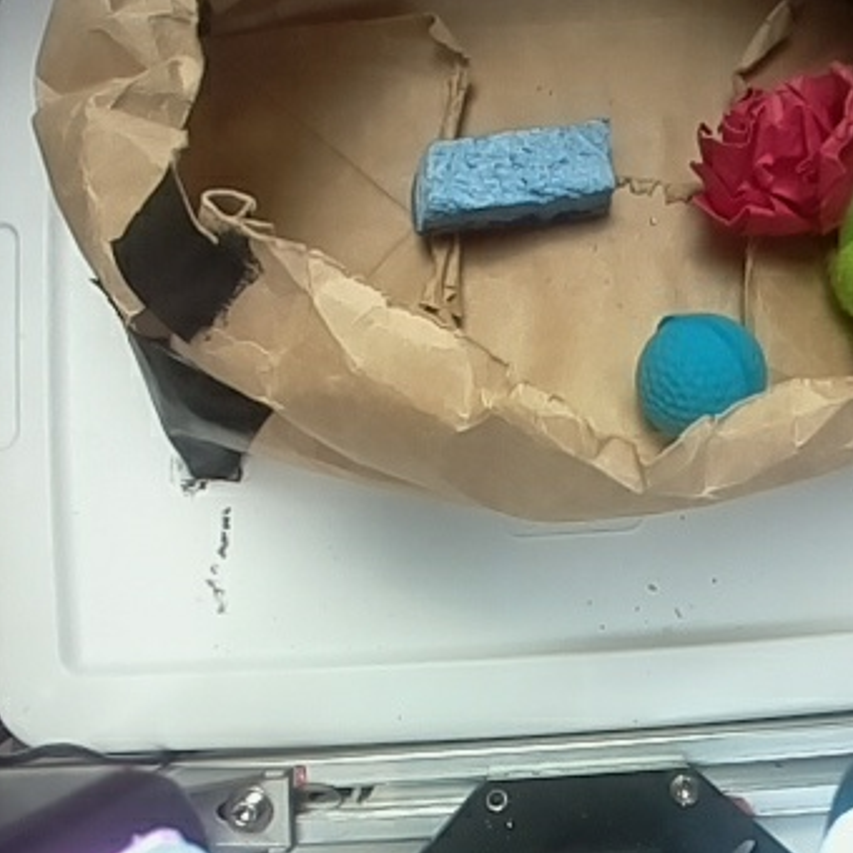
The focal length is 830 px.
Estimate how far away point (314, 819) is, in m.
0.281
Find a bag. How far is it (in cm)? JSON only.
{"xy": [432, 407], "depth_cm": 16.5}
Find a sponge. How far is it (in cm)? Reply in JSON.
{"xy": [518, 179], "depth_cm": 26.7}
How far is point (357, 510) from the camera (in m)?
0.287
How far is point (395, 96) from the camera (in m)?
0.289
